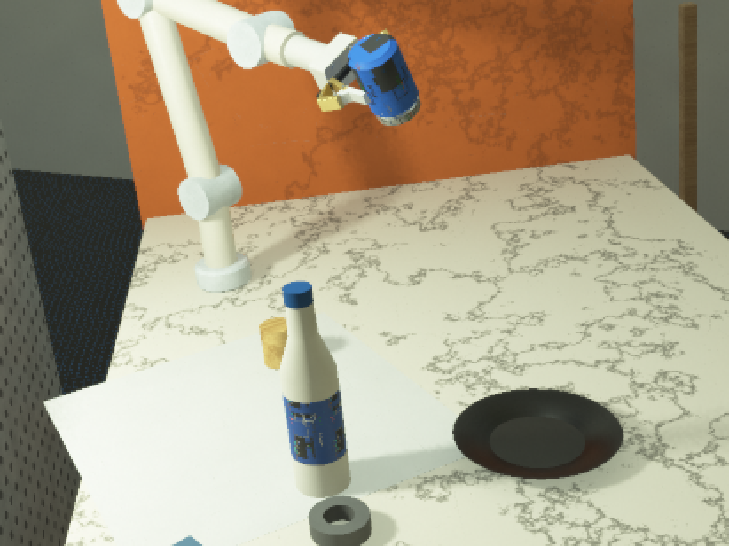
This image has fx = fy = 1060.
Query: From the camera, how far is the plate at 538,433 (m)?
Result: The camera is 1.21 m from the plate at 538,433.
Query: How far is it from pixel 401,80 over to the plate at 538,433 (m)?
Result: About 0.44 m, straight-line.
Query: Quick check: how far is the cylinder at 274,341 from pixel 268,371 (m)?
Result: Approximately 0.04 m.
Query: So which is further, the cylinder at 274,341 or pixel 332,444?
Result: The farther one is the cylinder at 274,341.
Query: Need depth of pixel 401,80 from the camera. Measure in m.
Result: Around 1.29 m.
